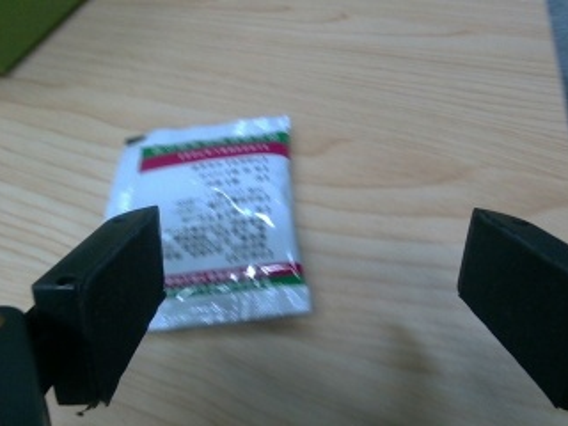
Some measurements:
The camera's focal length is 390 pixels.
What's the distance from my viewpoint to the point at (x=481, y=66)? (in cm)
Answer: about 18.9 centimetres
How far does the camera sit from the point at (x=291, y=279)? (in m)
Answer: about 0.118 metres
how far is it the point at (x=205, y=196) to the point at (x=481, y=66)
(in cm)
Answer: about 15.0 centimetres
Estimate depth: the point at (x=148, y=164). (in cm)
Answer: about 14.7 centimetres
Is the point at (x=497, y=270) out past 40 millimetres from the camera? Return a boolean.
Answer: true
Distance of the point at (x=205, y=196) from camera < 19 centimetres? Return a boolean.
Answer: true
